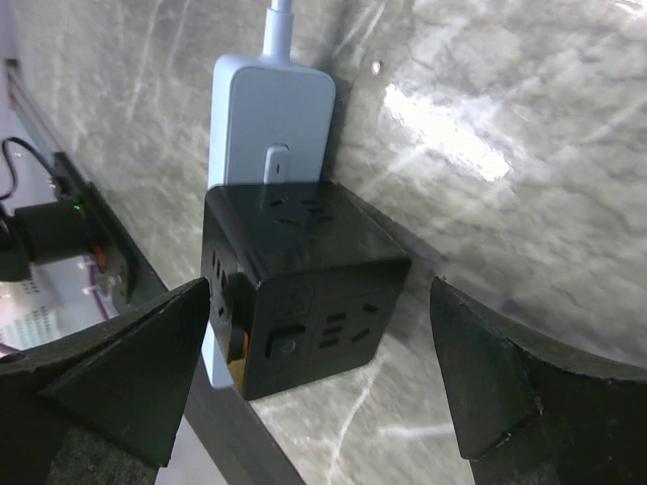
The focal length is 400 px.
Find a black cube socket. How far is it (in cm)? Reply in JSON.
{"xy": [306, 275], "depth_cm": 12.0}
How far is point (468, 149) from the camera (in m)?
0.136
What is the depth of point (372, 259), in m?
0.132
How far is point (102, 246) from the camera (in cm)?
41.6
